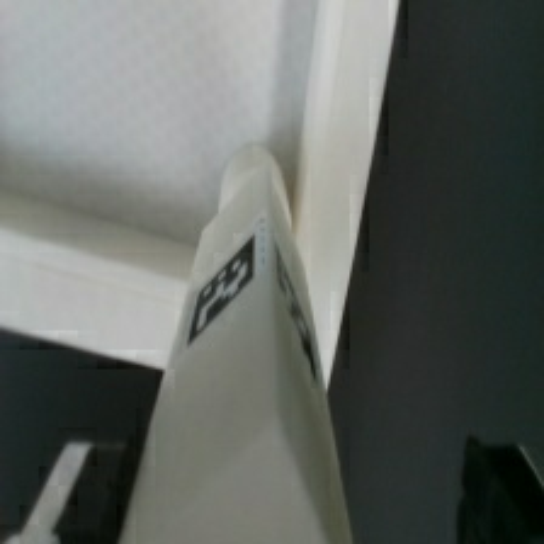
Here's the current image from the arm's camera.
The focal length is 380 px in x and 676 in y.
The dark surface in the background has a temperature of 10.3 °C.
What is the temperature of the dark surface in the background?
The dark surface has a temperature of 10.3 °C.
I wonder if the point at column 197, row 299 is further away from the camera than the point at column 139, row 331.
No
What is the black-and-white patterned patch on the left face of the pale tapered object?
It is a square fiducial marker, similar to an AprilTag or ArUco tag.
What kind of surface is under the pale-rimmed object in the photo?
A dark, plain surface
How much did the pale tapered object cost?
The photo can't tell us
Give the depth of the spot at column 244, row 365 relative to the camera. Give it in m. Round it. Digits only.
0.07
